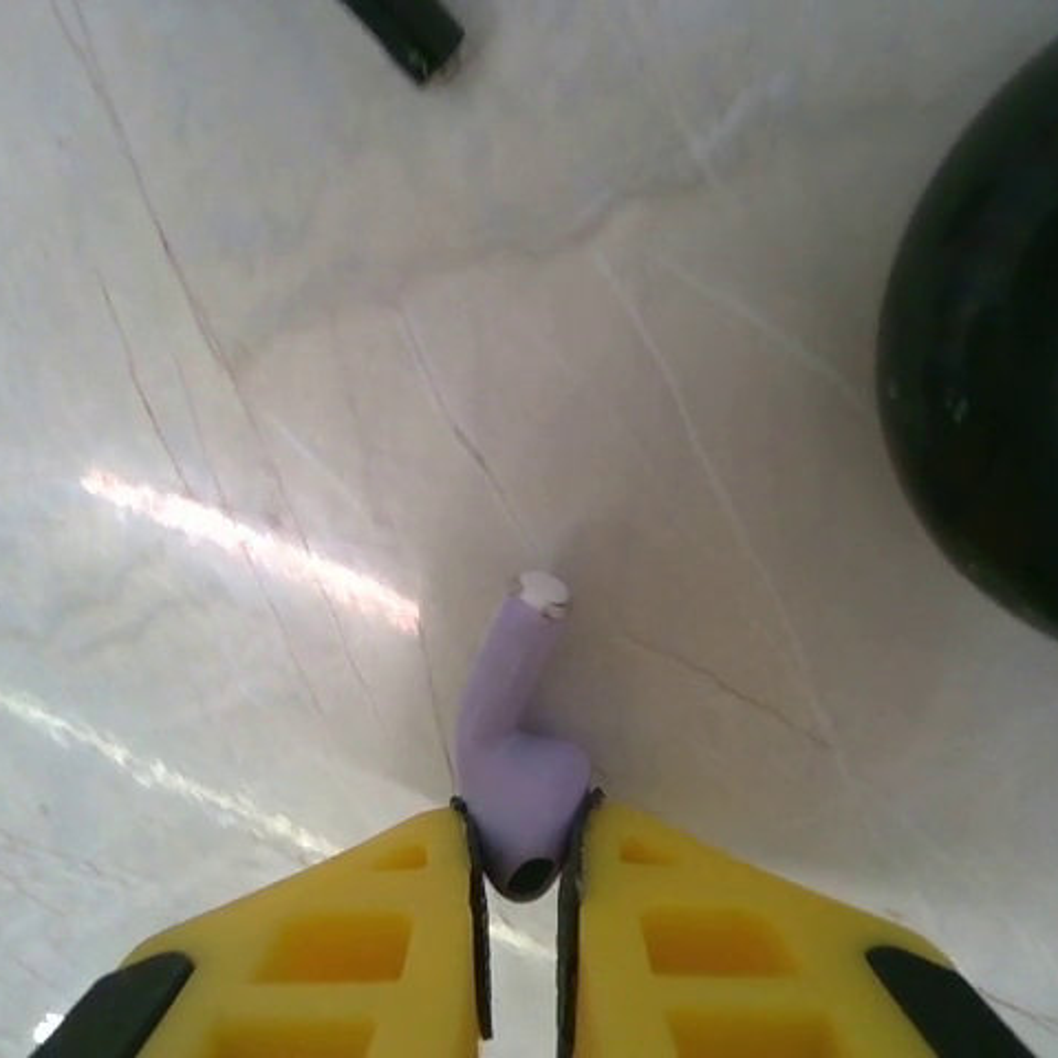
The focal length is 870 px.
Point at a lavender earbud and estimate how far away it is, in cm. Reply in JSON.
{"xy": [523, 781], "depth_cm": 8.8}
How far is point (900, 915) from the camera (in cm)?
9.4
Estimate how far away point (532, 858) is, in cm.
8.5
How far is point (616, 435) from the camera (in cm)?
8.1
